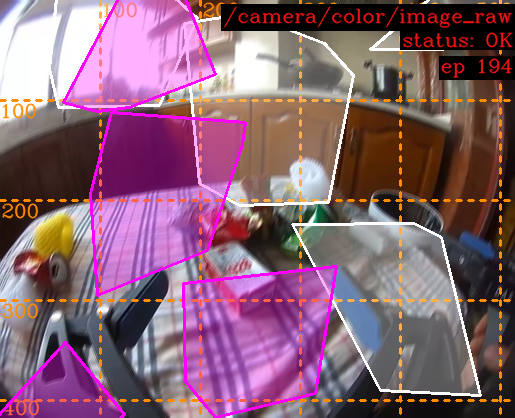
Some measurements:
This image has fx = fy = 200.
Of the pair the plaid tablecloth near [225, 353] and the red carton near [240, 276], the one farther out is the red carton.
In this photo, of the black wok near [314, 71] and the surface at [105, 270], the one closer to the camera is the surface at [105, 270].
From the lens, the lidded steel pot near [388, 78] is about 621 mm away.
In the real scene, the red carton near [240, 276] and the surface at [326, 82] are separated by 1064 mm, point to point.
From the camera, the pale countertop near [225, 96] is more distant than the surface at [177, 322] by 754 mm.
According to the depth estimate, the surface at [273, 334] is 165 mm from the camera.
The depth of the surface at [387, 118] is 576 mm.
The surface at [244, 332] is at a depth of 168 mm.
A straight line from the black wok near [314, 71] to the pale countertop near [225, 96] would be 488 mm long.
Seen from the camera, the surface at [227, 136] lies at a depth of 1035 mm.
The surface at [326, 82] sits 827 mm from the camera.
